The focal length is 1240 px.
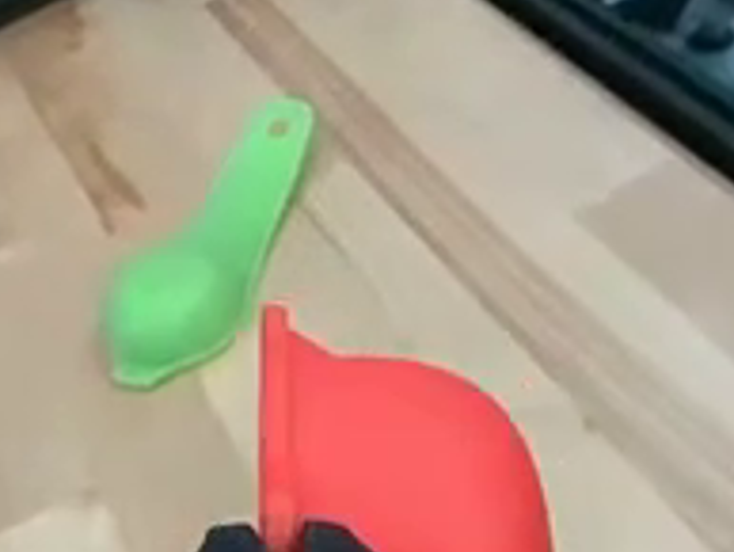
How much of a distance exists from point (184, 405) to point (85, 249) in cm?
10.1

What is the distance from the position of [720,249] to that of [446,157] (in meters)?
0.108

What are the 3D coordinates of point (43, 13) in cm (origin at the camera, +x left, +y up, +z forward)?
(16.7, 13.5, 62.5)

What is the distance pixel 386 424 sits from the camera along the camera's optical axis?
0.130m

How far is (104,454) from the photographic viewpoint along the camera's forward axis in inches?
15.93

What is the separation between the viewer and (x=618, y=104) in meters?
0.483

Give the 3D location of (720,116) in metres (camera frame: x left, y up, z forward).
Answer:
(-0.122, 0.056, 0.469)

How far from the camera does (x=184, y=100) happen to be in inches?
21.37

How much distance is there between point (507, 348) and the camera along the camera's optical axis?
407 millimetres

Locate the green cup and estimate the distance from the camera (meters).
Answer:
(203,268), 0.435 meters

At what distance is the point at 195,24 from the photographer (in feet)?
1.916

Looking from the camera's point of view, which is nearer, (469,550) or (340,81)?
(469,550)

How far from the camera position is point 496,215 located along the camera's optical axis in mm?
452

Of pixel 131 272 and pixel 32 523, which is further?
pixel 131 272

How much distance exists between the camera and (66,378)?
43.4cm

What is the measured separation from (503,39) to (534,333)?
0.162m

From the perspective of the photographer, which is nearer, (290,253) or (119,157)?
(290,253)

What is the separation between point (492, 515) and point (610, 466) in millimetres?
247
